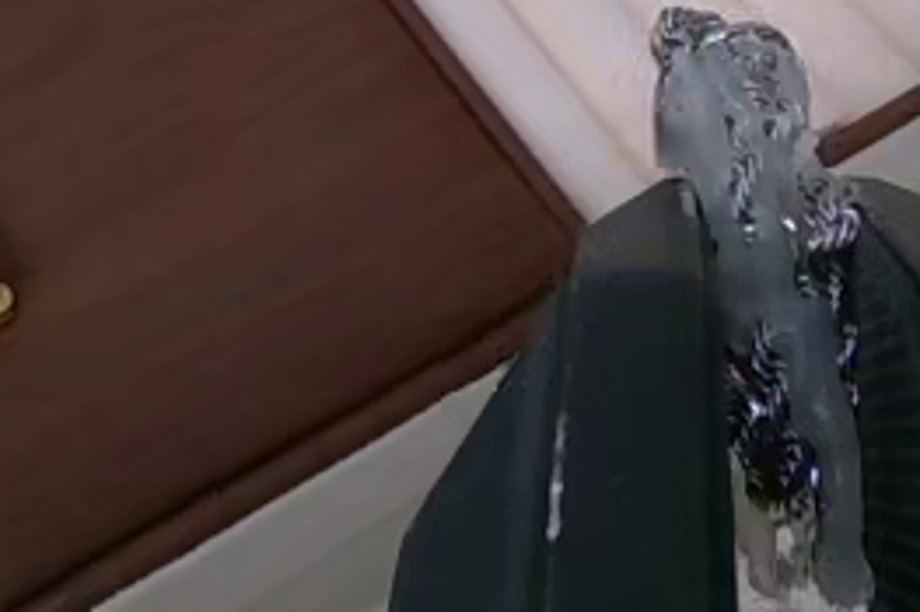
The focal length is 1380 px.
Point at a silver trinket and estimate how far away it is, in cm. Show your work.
Pixel: (743, 190)
Edges: (725, 17), (847, 610)
Size in pixels = sqrt((847 - 725)^2 + (610 - 17)^2) = 605 px
Physical size: about 4.3 cm
Distance from the camera = focal length * physical size / size in pixels = 1380 * 4.3 / 605 = 9.8 cm
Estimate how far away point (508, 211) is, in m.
0.166
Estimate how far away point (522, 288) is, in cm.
15.9
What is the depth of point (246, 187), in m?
0.163
